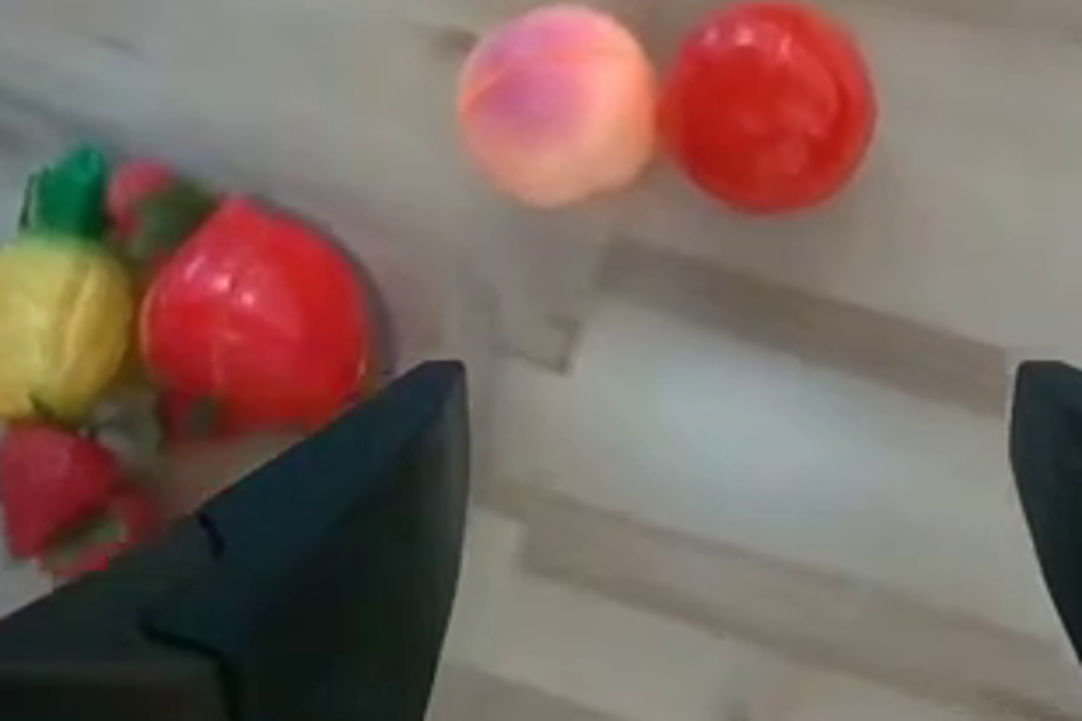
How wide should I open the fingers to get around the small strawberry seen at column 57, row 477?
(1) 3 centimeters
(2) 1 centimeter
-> (1)
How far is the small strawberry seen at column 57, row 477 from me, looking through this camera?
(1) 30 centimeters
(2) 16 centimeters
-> (1)
